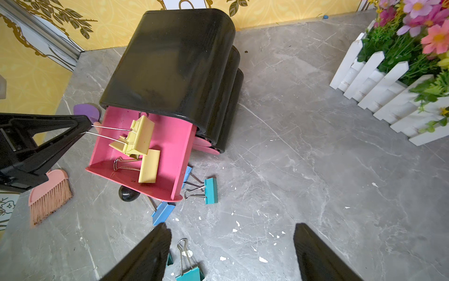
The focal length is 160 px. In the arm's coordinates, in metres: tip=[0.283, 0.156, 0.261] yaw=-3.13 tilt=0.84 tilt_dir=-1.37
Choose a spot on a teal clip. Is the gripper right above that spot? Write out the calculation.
Teal clip: pixel (189, 270)
Where the gripper would land: (254, 212)
Error right in the picture ≈ -0.135 m
Error up in the picture ≈ -0.102 m
Picture right, in the arm's axes = (cos(yaw), sin(yaw)) = (cos(-3.13), sin(-3.13)) = (-1.000, -0.012)
Picture up, in the arm's axes = (-sin(yaw), cos(yaw)) = (0.012, -1.000)
Move = error right · picture right + error up · picture up = -0.135 · (-1.000, -0.012) + (-0.102) · (0.012, -1.000) = (0.134, 0.104) m
Goal = tip + move = (0.283, 0.156) + (0.134, 0.104) = (0.417, 0.260) m
Length of the move = √(0.134² + 0.104²) = 0.170 m
Lined up (within 0.02 m)? 0.170 ≥ 0.02, so no
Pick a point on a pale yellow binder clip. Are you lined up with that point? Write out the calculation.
Pale yellow binder clip: pixel (142, 134)
Where the gripper would land: (254, 212)
Error right in the picture ≈ -0.148 m
Error up in the picture ≈ 0.102 m
Picture right, in the arm's axes = (cos(yaw), sin(yaw)) = (cos(-3.13), sin(-3.13)) = (-1.000, -0.012)
Picture up, in the arm's axes = (-sin(yaw), cos(yaw)) = (0.012, -1.000)
Move = error right · picture right + error up · picture up = -0.148 · (-1.000, -0.012) + 0.102 · (0.012, -1.000) = (0.149, -0.100) m
Goal = tip + move = (0.283, 0.156) + (0.149, -0.100) = (0.432, 0.056) m
Length of the move = √(0.149² + (-0.100)²) = 0.179 m
Lined up (within 0.02 m)? 0.179 ≥ 0.02, so no
